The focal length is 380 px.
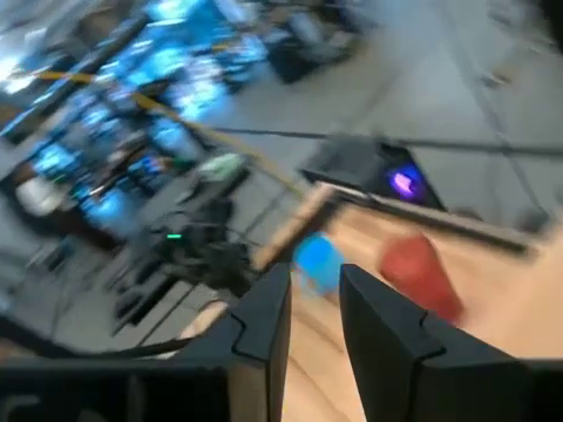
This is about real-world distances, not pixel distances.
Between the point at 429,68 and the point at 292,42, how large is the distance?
198.2 cm

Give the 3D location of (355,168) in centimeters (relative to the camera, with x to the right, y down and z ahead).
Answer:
(28.5, -16.3, 145.3)

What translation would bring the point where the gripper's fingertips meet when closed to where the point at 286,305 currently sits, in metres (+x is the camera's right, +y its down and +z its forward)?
(-0.010, 0.002, -0.021)

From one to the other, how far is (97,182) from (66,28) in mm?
1810

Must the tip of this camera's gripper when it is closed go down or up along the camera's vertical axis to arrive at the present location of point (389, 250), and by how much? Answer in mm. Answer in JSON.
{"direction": "down", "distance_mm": 43}

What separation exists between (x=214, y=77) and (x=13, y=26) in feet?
7.161

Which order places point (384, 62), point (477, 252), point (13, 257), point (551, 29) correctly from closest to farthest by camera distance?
point (477, 252)
point (551, 29)
point (384, 62)
point (13, 257)

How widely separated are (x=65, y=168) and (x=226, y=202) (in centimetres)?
368.5

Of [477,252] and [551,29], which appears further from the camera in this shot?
[551,29]

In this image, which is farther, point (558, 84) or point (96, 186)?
point (96, 186)

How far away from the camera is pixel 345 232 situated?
3.148 ft

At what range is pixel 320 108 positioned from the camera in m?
4.051

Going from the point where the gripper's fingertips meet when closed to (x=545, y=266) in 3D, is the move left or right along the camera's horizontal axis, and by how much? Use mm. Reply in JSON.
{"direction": "right", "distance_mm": 294}

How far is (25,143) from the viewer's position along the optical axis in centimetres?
409.8

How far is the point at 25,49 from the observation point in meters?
4.119

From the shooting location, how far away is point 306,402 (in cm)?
68.5

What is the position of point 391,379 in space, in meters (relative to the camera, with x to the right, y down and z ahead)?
(0.021, 0.033, 0.073)

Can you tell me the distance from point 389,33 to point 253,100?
1984 mm

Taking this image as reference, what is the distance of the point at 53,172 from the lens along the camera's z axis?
4.048 m

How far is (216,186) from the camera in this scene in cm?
135.5

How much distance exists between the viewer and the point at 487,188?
1.984 meters

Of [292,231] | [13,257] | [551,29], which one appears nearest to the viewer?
[292,231]

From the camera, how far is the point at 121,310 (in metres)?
1.307

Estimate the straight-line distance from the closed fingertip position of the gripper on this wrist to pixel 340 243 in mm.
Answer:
847

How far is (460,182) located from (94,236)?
3820 mm

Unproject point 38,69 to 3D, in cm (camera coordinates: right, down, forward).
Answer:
(-270.7, -157.1, 422.0)
